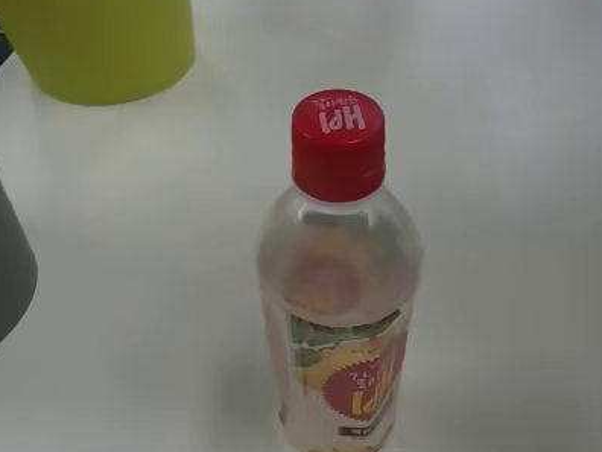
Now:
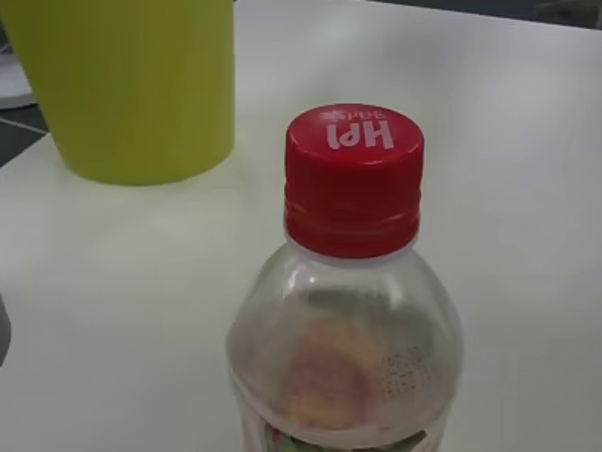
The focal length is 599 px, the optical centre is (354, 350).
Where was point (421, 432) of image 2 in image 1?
[397, 311]
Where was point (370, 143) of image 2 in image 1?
[349, 126]
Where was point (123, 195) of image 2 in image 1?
[102, 115]
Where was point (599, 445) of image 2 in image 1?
[540, 305]
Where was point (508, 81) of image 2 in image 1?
out of view
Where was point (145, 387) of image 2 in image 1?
[162, 293]
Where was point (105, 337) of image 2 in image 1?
[118, 253]
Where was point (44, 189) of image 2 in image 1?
[25, 115]
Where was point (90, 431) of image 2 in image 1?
[125, 334]
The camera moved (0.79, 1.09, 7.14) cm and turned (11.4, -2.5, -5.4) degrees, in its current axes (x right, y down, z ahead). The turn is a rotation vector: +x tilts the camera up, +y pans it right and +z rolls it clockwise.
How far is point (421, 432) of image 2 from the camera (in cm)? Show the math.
Match in image 1: (397, 311)
Lens distortion: small
Without the rotation = (397, 311) rotated by (-11.4, 2.5, 5.4) degrees = (422, 436)
Disparity in y = 436 - 432 = 4 px, too small to triangulate
Depth ≈ 16.0 cm
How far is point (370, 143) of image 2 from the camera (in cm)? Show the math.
Match in image 1: (349, 126)
Lens distortion: small
Without the rotation = (349, 126) rotated by (-11.4, 2.5, 5.4) degrees = (389, 255)
Disparity in y = 255 - 143 = 112 px
Pixels from centre = 255 - 350 = -95 px
Depth = (focal length × move down - pixels from centre × move ahead) / disparity = (599 × 1.09 - (-95) × 7.14) / 112 = (652.91 - (-678.3)) / 112 = 1331.21 / 112 = 11.9 cm
